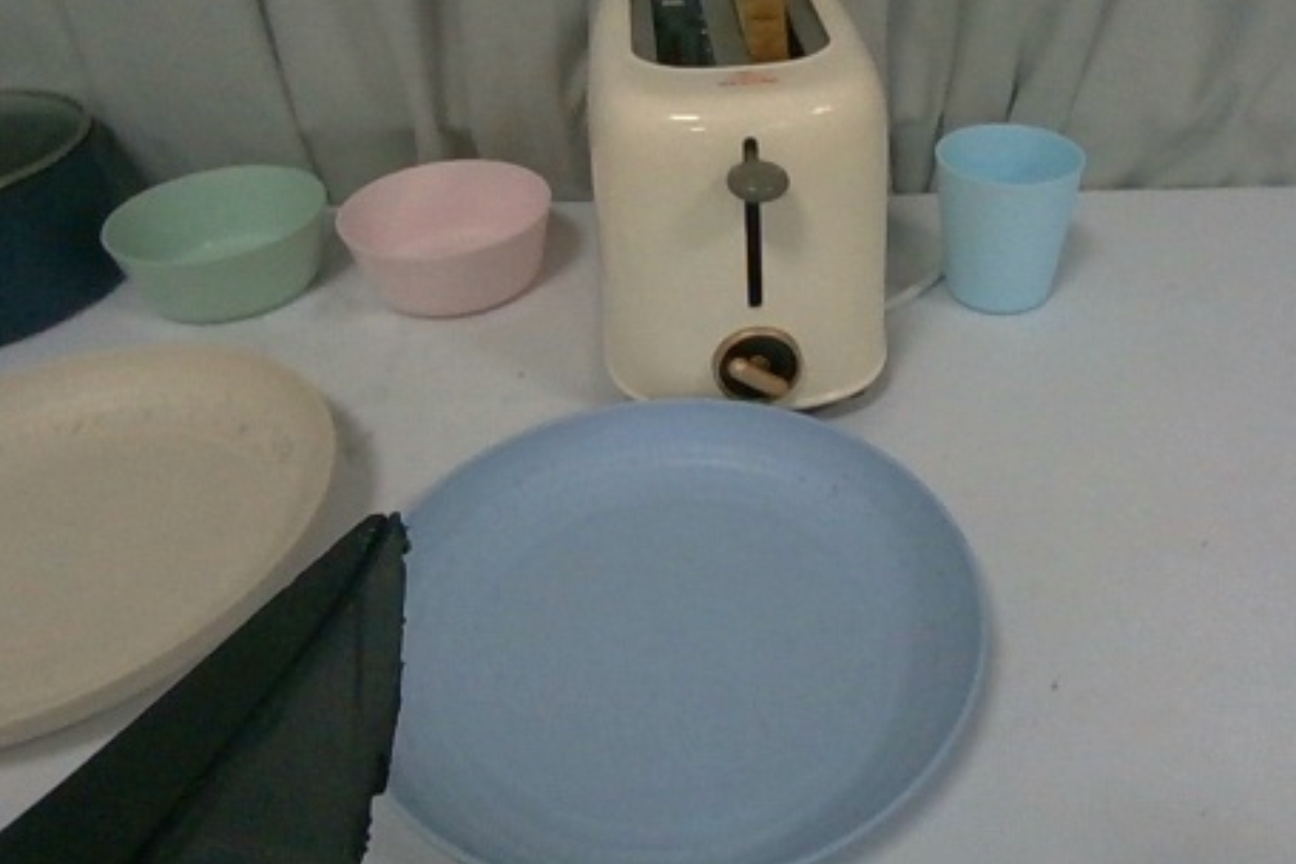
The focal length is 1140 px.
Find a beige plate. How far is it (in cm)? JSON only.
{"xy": [49, 538], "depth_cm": 46.5}
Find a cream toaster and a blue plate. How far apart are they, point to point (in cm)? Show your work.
Cream toaster: at (737, 169), depth ≈ 44.9 cm
Blue plate: at (700, 621), depth ≈ 42.0 cm
Difference across the image ≈ 17.1 cm
Depth difference = 44.9 - 42.0 = 2.9 cm
Total distance = √(difference across the image² + depth difference²) = √(17.1² + 2.9²) = 17.3 cm
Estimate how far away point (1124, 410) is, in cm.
53.3
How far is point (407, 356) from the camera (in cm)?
58.3
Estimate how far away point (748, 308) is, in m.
0.485
